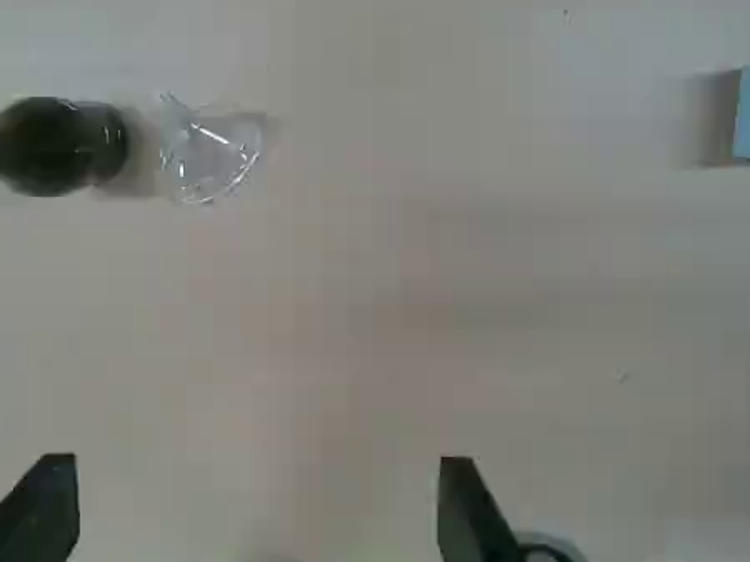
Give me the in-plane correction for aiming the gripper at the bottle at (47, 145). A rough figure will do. Needs 19 centimeters left and 9 centimeters up to point at the bottle at (47, 145).
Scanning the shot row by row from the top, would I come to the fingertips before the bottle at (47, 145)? No.
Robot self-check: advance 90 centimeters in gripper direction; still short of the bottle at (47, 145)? no
